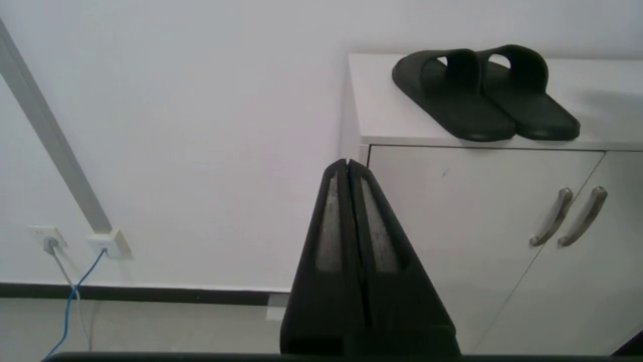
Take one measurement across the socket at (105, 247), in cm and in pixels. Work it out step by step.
Real span ≈ 6.9 cm
Opposite edges: (94, 251), (126, 242)
Apparent span = √((126 − 94)² + (251 − 242)²) = 33 px
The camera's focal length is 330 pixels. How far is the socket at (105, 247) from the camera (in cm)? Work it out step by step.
Depth = focal length × real span / apparent span = 330 × 6.9 / 33 = 69.0 cm
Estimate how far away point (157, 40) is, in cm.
44.9
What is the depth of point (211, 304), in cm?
81.6
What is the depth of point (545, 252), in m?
0.369
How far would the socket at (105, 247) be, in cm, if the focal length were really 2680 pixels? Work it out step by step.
Depth = focal length × real span / apparent span = 2680 × 6.9 / 33 = 560.4 cm
